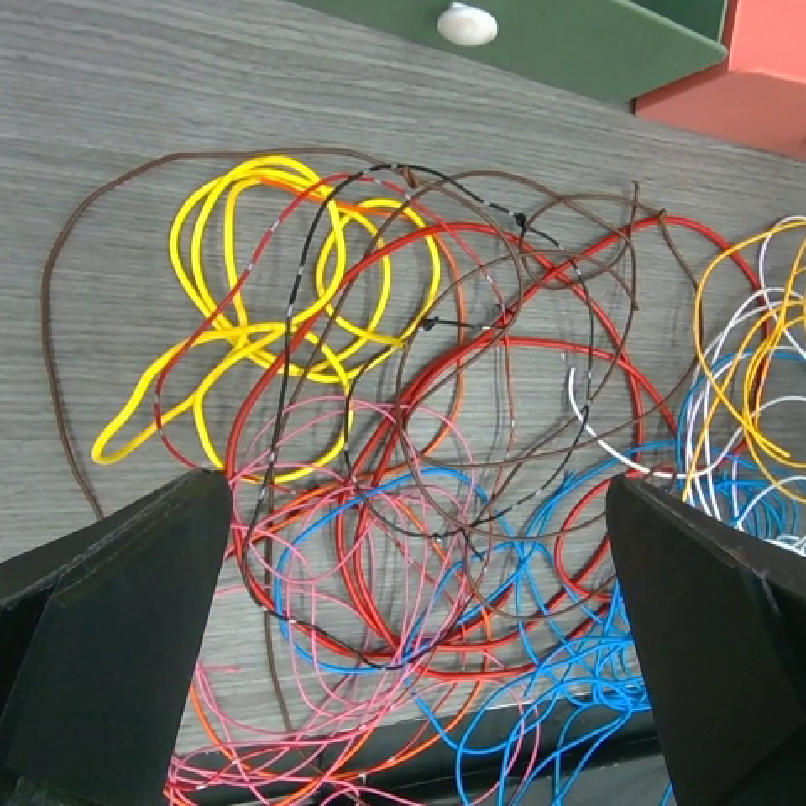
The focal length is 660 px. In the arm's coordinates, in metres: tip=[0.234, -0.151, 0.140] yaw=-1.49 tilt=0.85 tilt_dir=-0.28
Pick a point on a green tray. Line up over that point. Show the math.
Green tray: at (600, 49)
Spot straight below the gripper: (303, 423)
Gap right in the picture: about 0.104 m
Gap up in the picture: about 0.142 m
Picture right, in the arm's axes = (cos(yaw), sin(yaw)) = (cos(-1.49), sin(-1.49)) = (0.081, -0.997)
Picture up, in the arm's axes = (-sin(yaw), cos(yaw)) = (0.997, 0.081)
Move = gap right * picture right + gap up * picture up = 0.104 * (0.081, -0.997) + 0.142 * (0.997, 0.081) = (0.150, -0.092) m
Goal = tip + move = (0.234, -0.151) + (0.150, -0.092) = (0.384, -0.243) m
Length of the move = sqrt(0.150^2 + (-0.092)^2) = 0.176 m
Lined up before moving (within 0.02 m)? 0.176 >= 0.02, so no
